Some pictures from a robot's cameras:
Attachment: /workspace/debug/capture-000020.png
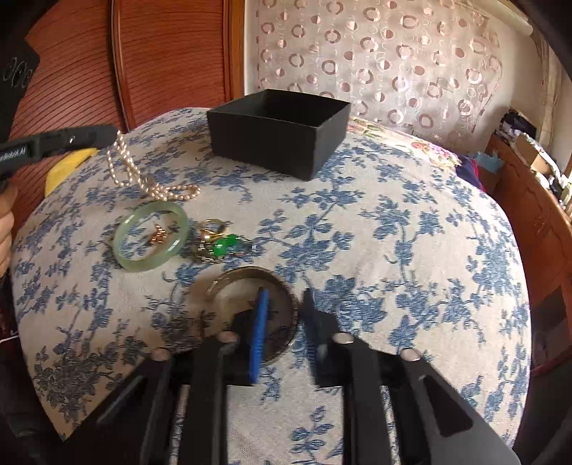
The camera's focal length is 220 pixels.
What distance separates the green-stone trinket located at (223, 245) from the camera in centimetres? 14.8 centimeters
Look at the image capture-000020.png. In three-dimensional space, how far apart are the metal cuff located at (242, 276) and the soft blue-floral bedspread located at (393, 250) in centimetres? 11.3 centimeters
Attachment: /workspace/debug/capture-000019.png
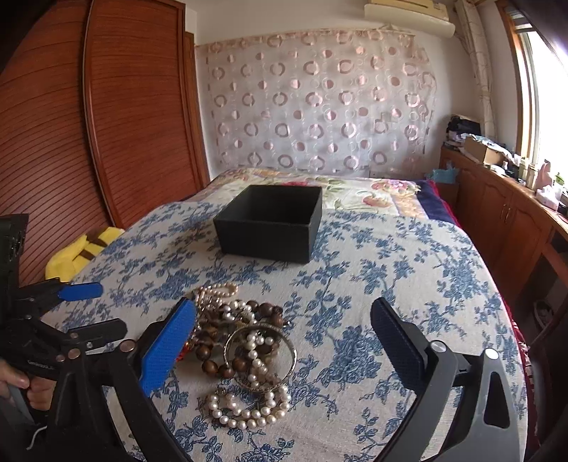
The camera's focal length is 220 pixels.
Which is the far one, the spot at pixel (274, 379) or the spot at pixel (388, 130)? The spot at pixel (388, 130)
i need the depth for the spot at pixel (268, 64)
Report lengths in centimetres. 158.9 centimeters
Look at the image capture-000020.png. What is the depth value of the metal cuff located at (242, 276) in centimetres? 13.4 centimeters
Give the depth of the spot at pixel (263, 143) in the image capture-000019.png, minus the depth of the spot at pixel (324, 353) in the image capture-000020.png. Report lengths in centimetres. 198.5 centimeters
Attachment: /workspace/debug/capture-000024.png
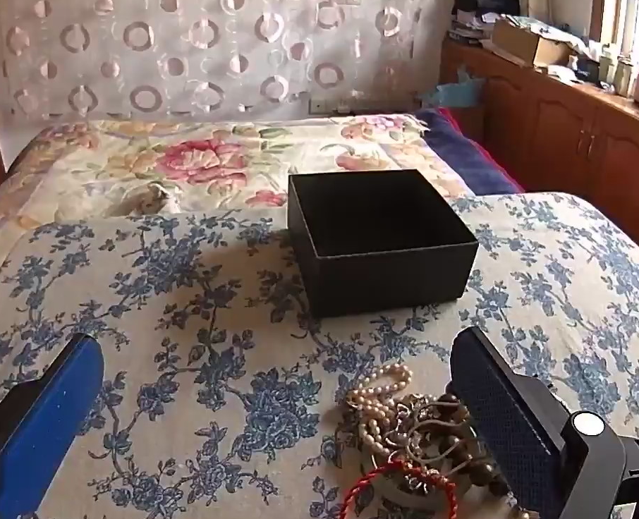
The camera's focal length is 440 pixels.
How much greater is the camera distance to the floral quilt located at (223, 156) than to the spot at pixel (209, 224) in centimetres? 80.2 centimeters
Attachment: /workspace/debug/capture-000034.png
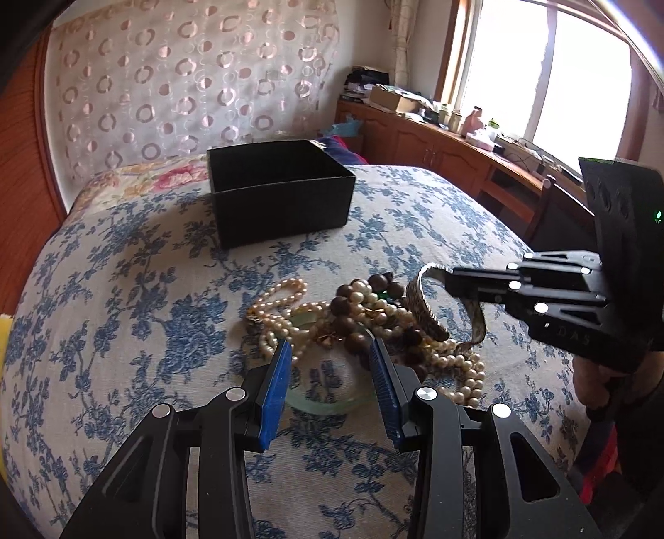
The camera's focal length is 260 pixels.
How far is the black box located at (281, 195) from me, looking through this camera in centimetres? 19.7 centimeters
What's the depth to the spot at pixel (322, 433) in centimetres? 12.1 centimeters
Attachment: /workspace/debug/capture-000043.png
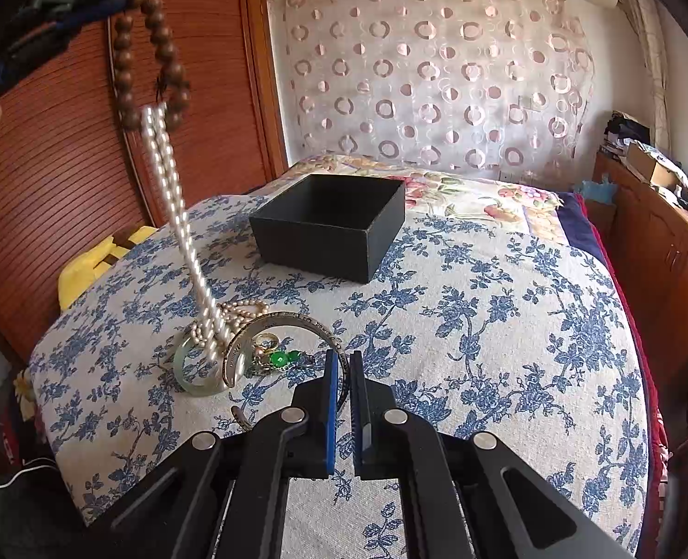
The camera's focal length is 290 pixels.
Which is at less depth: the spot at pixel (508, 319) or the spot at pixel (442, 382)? The spot at pixel (442, 382)
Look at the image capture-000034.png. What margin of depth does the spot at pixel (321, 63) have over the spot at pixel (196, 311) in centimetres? 134.0 centimeters
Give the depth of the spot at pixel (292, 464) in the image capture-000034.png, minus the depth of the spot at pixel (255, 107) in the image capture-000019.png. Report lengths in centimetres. -175.9 centimeters
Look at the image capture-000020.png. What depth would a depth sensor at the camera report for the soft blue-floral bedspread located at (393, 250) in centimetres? 15.6 centimeters
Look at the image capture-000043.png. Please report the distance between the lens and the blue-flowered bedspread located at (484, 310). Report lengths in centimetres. 22.1 centimeters
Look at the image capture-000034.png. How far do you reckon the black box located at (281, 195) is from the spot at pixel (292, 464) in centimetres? 19.0 centimeters
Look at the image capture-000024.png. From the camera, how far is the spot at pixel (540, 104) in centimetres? 155.2 centimeters
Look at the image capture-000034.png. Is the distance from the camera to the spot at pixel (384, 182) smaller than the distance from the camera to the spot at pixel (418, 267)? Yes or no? No
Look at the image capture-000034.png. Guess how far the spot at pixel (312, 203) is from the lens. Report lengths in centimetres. 21.7 centimeters
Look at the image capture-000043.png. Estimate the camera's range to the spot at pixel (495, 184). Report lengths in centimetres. 114.5 centimeters
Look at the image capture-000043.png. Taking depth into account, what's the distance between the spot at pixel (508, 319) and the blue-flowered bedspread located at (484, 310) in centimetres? 2.3 centimeters
